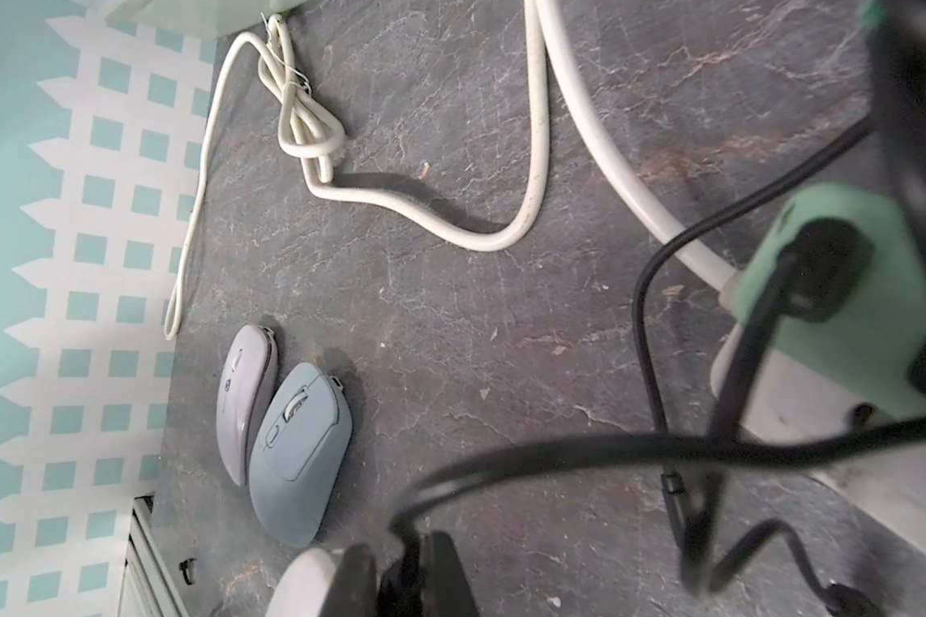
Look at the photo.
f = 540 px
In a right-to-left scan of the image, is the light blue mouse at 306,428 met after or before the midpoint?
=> after
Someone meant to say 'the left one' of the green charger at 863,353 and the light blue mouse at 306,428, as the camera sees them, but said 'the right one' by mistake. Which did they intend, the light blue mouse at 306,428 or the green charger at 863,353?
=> the light blue mouse
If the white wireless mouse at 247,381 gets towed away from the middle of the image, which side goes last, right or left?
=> right
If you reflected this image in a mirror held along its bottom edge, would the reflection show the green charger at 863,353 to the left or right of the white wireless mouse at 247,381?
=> right
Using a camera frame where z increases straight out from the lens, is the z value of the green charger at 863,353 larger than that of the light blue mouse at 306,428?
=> no
